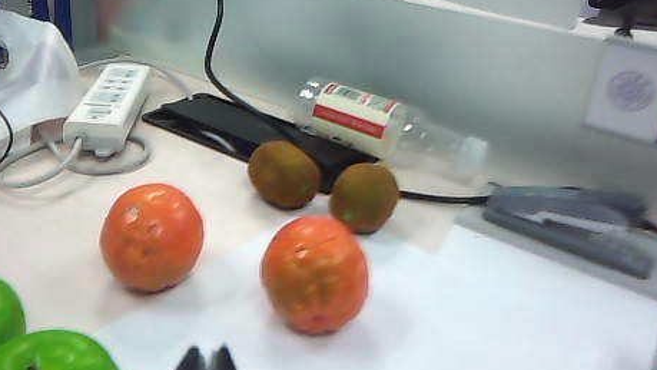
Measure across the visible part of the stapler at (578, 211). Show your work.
Actual size ≈ 5.4 cm
Edge pixels: (564, 250), (586, 189)
Apparent size = √((586 - 564)² + (250 - 189)²) = 65 px
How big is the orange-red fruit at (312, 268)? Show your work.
Actual size ≈ 7.6 cm
Edge pixels: (289, 222), (341, 326)
Apparent size = √((341 - 289)² + (326 - 222)²) = 116 px
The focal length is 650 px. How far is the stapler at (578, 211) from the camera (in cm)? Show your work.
Distance from the camera = focal length · actual size / apparent size = 650 · 5.4 / 65 = 54.0 cm
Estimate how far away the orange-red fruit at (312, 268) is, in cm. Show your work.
Distance from the camera = focal length · actual size / apparent size = 650 · 7.6 / 116 = 42.6 cm
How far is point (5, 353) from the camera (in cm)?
33.3
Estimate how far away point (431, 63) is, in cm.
68.5
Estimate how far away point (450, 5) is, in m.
0.801
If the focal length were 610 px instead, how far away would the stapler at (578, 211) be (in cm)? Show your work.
Distance from the camera = focal length · actual size / apparent size = 610 · 5.4 / 65 = 50.7 cm
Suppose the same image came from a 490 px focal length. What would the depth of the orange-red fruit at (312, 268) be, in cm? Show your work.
Distance from the camera = focal length · actual size / apparent size = 490 · 7.6 / 116 = 32.1 cm
